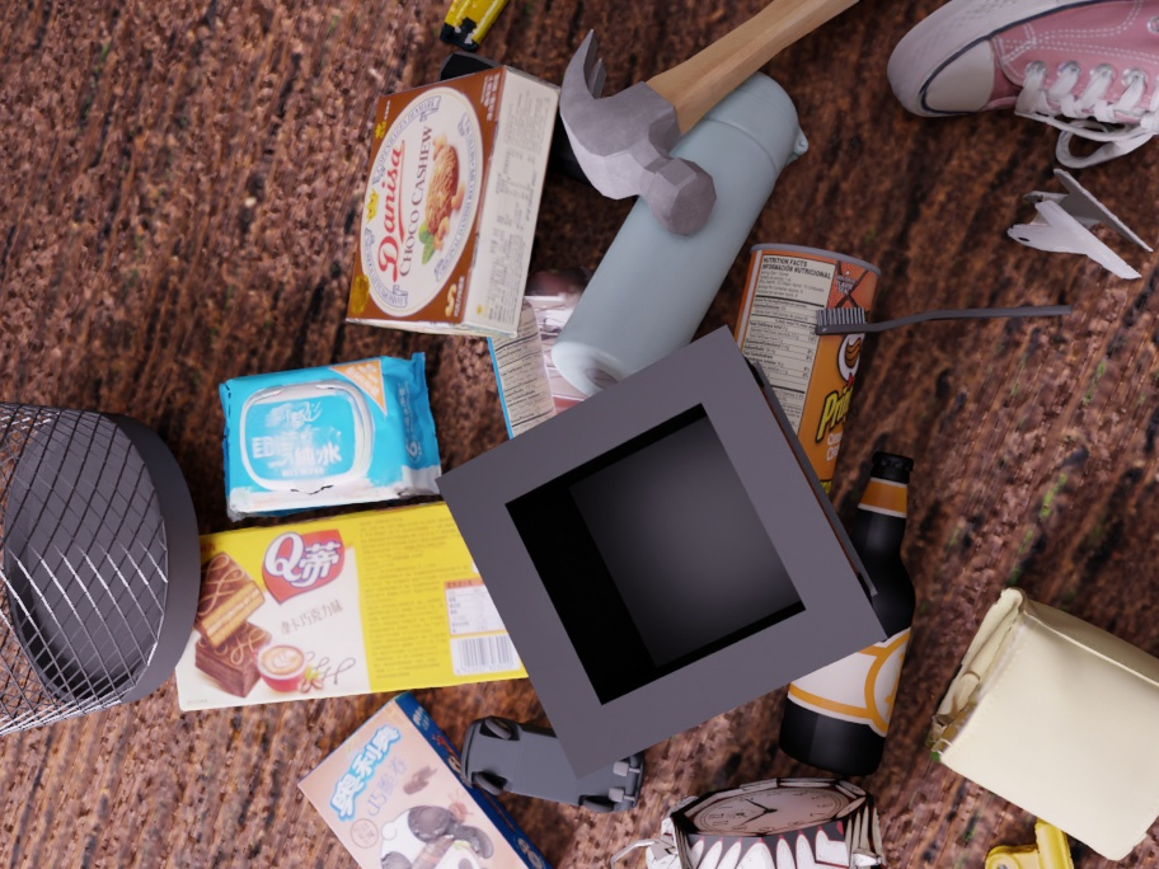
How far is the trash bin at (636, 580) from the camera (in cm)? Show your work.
Edge pixels: (590, 397), (739, 707)
Real span across the line of sight ≈ 16.5 cm
Apparent span = sqrt((739 - 590)^2 + (707 - 397)^2) = 344 px
Focal length ≈ 1170 px
Distance = focal length * real span / apparent span = 1170 * 16.5 / 344 = 56.1 cm
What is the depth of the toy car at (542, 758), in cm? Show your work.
Edge pixels: (462, 746), (641, 790)
Real span across the line of sight ≈ 11.4 cm
Apparent span = sqrt((641 - 462)^2 + (790 - 746)^2) = 184 px
Distance = focal length * real span / apparent span = 1170 * 11.4 / 184 = 72.5 cm
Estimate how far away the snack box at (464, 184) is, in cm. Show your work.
Edge pixels: (474, 73), (433, 334)
Real span across the line of sight ≈ 15.6 cm
Apparent span = sqrt((474 - 433)^2 + (334 - 73)^2) = 264 px
Distance = focal length * real span / apparent span = 1170 * 15.6 / 264 = 69.1 cm
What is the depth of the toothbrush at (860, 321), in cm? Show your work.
Edge pixels: (815, 318), (1067, 315)
Real span across the line of sight ≈ 14.0 cm
Apparent span = sqrt((1067 - 815)^2 + (318 - 315)^2) = 252 px
Distance = focal length * real span / apparent span = 1170 * 14.0 / 252 = 65.0 cm
